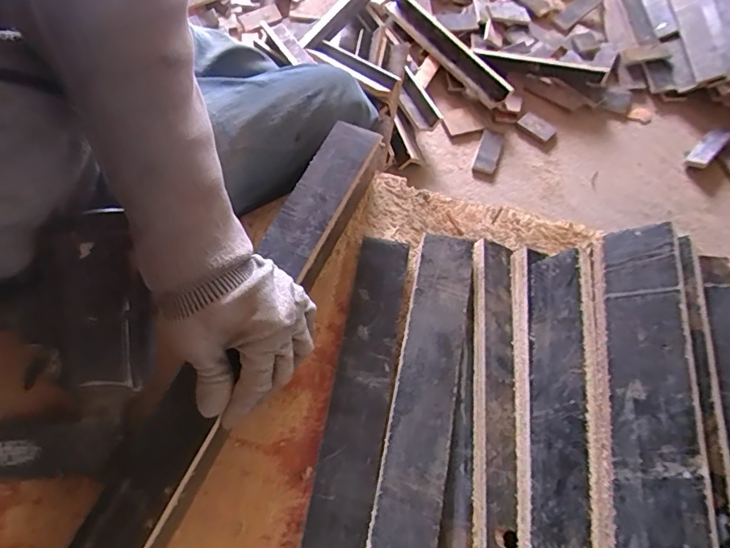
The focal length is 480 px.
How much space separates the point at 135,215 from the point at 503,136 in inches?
50.63

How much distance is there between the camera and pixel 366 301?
1.559 feet

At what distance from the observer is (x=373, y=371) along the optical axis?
44.4 centimetres

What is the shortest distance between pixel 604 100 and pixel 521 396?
133.0 centimetres

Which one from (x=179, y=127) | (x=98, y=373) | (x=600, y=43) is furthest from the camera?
(x=600, y=43)

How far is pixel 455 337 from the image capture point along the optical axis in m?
0.451

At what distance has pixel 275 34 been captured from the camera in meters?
1.435

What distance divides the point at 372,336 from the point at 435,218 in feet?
0.535

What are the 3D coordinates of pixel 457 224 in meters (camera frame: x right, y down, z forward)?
(0.096, -0.054, 0.544)

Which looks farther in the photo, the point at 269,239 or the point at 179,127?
the point at 269,239

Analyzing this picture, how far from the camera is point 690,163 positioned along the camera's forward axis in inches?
54.49

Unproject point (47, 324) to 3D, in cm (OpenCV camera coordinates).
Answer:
(-26.0, 4.2, 36.2)

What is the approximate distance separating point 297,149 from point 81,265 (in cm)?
25.1

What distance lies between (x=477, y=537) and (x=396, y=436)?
9.0 cm

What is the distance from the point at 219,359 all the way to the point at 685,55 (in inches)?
62.85

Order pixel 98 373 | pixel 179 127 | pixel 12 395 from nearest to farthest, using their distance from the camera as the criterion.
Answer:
pixel 179 127
pixel 98 373
pixel 12 395

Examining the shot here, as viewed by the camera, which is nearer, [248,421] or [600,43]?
[248,421]

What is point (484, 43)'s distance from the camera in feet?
4.980

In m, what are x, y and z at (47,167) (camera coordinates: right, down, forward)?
(-0.234, -0.079, 0.323)

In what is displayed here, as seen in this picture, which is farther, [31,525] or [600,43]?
[600,43]

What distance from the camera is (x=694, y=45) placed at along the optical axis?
141.5 centimetres

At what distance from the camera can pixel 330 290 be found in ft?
1.605

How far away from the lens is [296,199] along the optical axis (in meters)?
0.459
